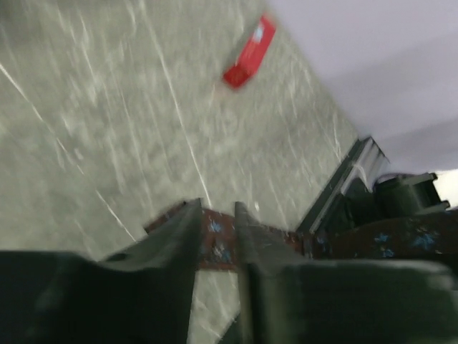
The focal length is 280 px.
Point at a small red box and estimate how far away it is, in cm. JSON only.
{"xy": [245, 67], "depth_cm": 44.5}
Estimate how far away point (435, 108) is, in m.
0.63
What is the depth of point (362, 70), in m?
0.68
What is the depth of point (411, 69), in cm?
62.0
